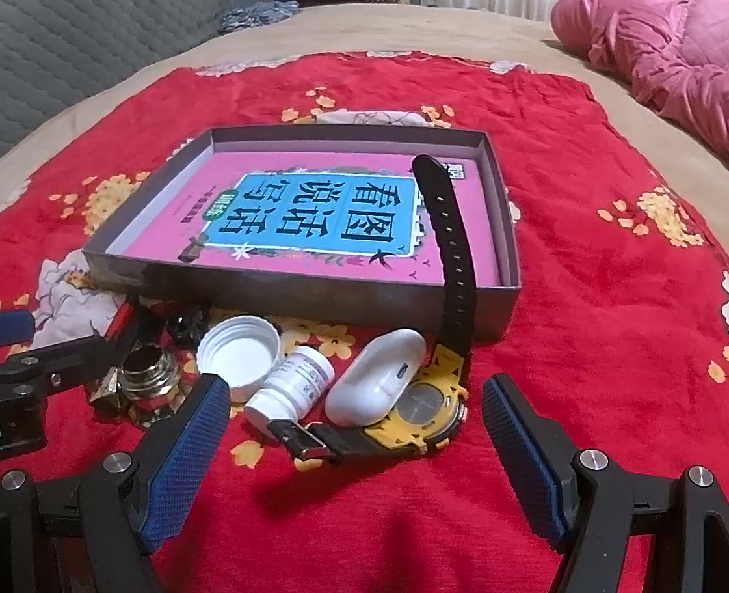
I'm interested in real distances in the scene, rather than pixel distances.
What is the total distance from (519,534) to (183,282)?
237 millimetres

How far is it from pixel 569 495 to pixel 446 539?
0.103 meters

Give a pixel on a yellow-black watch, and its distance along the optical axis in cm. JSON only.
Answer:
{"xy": [425, 412], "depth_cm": 18.9}

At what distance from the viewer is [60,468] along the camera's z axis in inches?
6.38

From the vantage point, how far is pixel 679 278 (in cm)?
25.1

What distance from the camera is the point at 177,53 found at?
0.980 metres

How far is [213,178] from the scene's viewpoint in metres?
0.368

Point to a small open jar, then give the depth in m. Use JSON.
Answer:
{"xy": [147, 376], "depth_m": 0.180}

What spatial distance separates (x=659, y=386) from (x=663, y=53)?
0.794 m

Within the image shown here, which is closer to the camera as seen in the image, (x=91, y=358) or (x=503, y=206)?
(x=91, y=358)

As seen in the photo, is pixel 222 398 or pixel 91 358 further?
pixel 91 358

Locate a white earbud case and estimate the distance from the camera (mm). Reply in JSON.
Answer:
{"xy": [376, 376], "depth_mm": 185}

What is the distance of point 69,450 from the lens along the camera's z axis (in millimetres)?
171

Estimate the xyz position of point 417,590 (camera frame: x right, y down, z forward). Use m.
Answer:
(0.022, 0.122, 0.133)

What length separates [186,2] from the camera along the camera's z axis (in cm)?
95.6

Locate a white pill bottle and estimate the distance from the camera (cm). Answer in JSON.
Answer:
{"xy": [292, 386], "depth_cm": 18.9}

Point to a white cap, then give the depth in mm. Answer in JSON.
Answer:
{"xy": [240, 347], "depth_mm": 229}

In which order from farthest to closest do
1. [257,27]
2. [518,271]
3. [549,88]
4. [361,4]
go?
[361,4], [257,27], [549,88], [518,271]

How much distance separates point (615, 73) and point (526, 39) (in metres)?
0.361

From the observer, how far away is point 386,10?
4.205 ft

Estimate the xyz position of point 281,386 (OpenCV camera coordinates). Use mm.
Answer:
(-40, 44, 188)

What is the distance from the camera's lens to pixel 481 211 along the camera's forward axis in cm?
30.4

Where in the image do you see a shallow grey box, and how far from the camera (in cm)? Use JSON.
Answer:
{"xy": [302, 291], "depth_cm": 22.6}
